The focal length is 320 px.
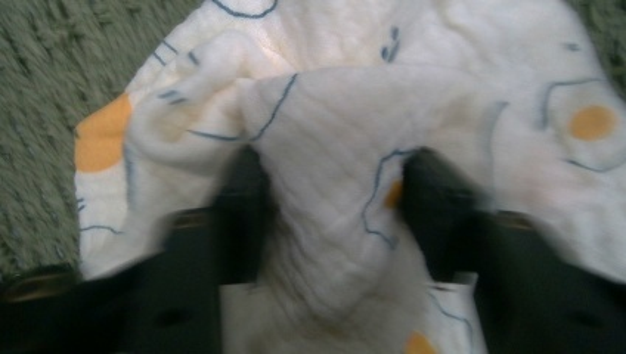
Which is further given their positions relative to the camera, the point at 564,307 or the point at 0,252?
the point at 0,252

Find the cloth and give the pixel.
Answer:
[332,103]

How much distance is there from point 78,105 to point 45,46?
0.02 metres

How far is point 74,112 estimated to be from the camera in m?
0.11

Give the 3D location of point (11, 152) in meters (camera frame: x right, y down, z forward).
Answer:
(-0.102, -0.008, 0.108)

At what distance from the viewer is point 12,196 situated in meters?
0.11

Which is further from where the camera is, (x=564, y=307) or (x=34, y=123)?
(x=34, y=123)

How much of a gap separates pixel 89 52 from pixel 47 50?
0.042ft

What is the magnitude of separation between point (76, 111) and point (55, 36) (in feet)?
0.08

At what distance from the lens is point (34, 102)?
0.10 meters

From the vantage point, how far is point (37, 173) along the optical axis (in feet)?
0.36

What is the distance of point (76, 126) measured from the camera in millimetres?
109

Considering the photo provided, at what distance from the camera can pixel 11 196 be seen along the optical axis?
11.1 centimetres

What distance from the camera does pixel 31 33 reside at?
101mm

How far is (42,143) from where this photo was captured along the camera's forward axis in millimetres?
108

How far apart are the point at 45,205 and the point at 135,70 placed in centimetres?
5.8

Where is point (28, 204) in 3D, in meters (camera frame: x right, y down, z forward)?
(-0.100, 0.010, 0.112)
